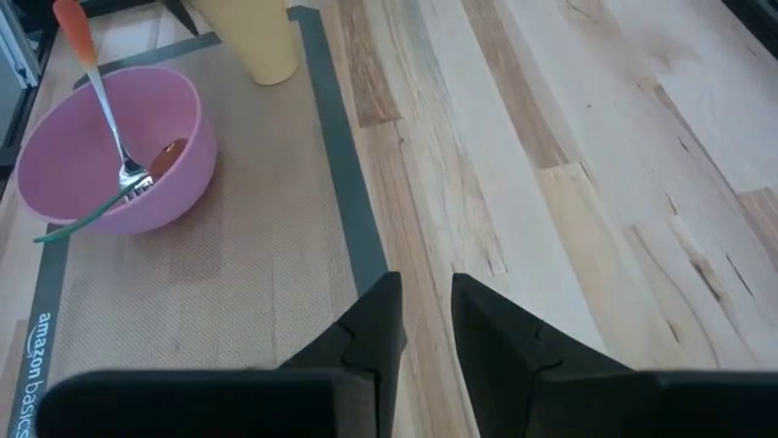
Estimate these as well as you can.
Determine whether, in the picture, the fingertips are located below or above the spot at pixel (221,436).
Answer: above
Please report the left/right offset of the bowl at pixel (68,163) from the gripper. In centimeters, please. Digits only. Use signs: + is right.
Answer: -27.8
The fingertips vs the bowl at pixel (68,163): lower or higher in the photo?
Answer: lower
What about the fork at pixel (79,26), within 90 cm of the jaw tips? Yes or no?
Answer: yes
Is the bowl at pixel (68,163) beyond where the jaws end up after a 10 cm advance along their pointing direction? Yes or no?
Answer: yes
